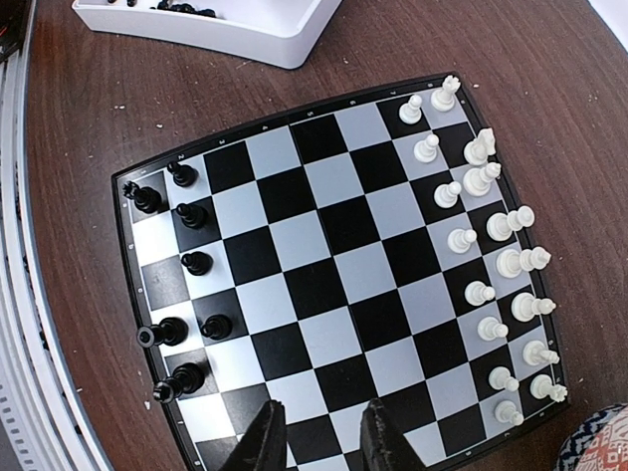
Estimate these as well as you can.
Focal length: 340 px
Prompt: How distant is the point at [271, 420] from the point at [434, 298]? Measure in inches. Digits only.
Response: 6

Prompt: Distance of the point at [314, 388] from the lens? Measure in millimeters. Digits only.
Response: 195

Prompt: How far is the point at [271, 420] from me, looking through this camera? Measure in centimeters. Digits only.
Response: 8

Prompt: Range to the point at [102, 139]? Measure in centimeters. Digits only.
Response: 25

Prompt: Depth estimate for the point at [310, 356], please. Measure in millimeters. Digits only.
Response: 198

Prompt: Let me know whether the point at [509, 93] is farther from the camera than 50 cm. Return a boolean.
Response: False

